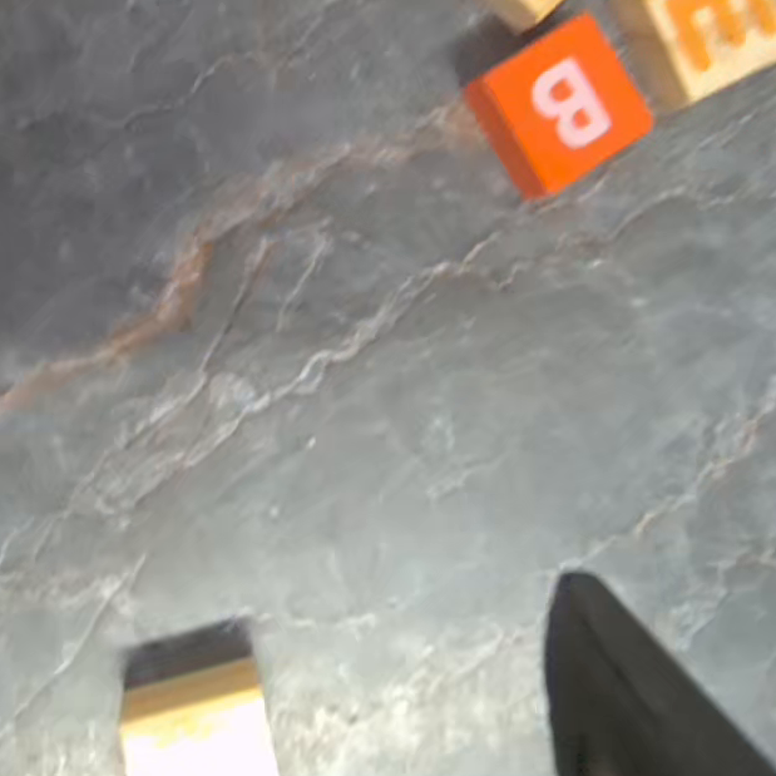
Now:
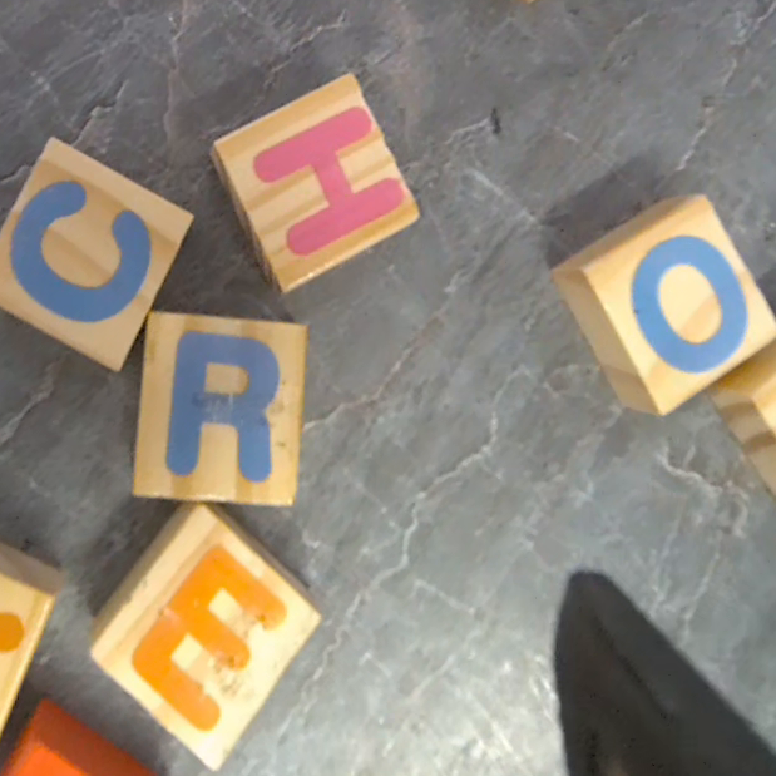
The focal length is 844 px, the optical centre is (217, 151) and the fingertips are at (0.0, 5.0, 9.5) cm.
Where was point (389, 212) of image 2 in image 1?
out of view
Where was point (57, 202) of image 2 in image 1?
out of view
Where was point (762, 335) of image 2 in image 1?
out of view
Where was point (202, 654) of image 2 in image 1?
[712, 24]
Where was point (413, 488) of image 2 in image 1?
out of view
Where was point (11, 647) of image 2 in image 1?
out of view
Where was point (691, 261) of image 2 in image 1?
out of view
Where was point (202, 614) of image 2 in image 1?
[722, 0]
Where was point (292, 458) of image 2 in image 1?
out of view
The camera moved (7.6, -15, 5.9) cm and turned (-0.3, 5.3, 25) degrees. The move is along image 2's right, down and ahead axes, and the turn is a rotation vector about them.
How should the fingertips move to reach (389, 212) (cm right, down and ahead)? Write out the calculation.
Match in image 1: out of view, so can't triangulate
Depth by eye ~ 15.7 cm
Right of the camera = (x - centre x) * depth / focal length = (389 - 217) * 15.7 / 844 = 3.2 cm
Down from the camera = (y - centre y) * depth / focal length = (212 - 151) * 15.7 / 844 = 1.1 cm
From the fingertips = (right, down, depth) - fingertips = (3.2, 1.1, 15.7) - (0.0, 5.0, 9.5) = (3.2, -3.9, 6.2) cm
Between the fingers? no
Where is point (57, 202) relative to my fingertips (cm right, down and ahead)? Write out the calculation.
Match in image 1: out of view, so can't triangulate
Depth by eye ~ 15.1 cm
Right of the camera = (x - centre x) * depth / focal length = (57 - 217) * 15.1 / 844 = -2.9 cm
Down from the camera = (y - centre y) * depth / focal length = (202 - 151) * 15.1 / 844 = 0.9 cm
From the fingertips = (right, down, depth) - fingertips = (-2.9, 0.9, 15.1) - (0.0, 5.0, 9.5) = (-2.9, -4.1, 5.6) cm
Between the fingers? no
